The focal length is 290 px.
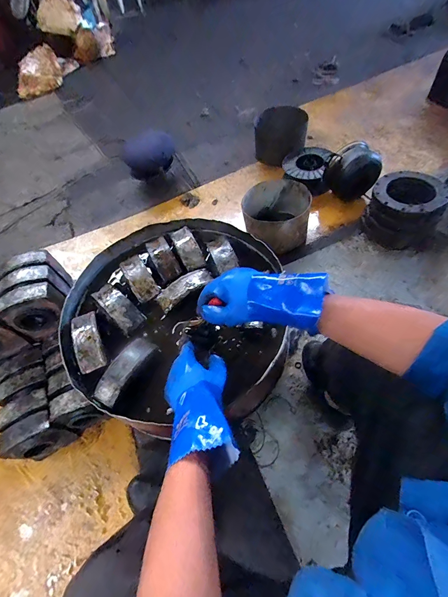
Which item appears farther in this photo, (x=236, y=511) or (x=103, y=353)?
(x=236, y=511)

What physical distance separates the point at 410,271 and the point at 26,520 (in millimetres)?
1627

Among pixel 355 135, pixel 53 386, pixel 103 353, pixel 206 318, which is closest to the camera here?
pixel 206 318

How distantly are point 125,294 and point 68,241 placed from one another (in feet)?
3.075

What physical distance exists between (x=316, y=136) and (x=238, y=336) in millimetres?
1998

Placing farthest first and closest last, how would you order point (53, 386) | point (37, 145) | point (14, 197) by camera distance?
1. point (37, 145)
2. point (14, 197)
3. point (53, 386)

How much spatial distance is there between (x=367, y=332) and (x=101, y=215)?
1.642 m

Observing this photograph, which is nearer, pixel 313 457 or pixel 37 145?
pixel 313 457

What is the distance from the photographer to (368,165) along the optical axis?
1.404m

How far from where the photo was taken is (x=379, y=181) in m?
1.272

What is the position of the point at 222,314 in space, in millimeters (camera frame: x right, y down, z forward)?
(-2, 27, 479)

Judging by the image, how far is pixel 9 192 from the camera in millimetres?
1814

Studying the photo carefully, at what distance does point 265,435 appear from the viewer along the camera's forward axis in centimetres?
87.5

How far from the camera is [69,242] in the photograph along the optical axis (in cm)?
147.1

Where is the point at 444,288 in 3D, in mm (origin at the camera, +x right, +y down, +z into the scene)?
(890, -42, 1160)

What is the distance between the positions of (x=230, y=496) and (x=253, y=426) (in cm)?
19.3

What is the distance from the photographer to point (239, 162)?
182.3cm

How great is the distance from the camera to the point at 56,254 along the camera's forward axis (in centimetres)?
142.2

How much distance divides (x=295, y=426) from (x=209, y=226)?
66.5 cm

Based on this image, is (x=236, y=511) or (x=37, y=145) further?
(x=37, y=145)

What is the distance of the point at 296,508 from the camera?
780 mm

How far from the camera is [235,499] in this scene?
79.0cm

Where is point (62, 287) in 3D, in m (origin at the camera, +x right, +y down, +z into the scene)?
(-0.539, -0.038, 0.958)
